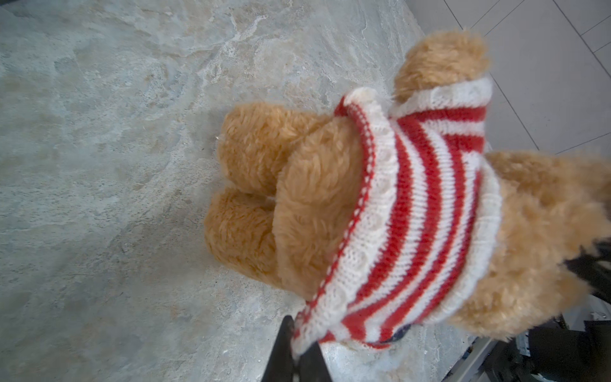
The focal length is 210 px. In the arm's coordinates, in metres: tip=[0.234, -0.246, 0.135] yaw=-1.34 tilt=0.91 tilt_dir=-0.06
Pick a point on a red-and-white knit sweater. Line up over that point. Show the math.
Red-and-white knit sweater: pixel (427, 271)
Where the gripper would land: (244, 312)
Offset right in the image: about 0.043 m
Offset up in the image: about 0.021 m
Image right, in the arm's axes = (cos(yaw), sin(yaw)) = (cos(-1.34), sin(-1.34)) = (0.229, -0.973)
Image up, in the arm's axes = (-sin(yaw), cos(yaw)) = (0.973, 0.229)
Move = offset right * image right + offset up * image up = 0.043 * (0.229, -0.973) + 0.021 * (0.973, 0.229) = (0.030, -0.037) m
Goal = tip + move = (0.234, -0.246) + (0.030, -0.037) = (0.264, -0.283) m
Distance to move = sqrt(0.030^2 + (-0.037)^2) = 0.048 m
Already lined up (within 0.02 m)? 0.048 >= 0.02, so no
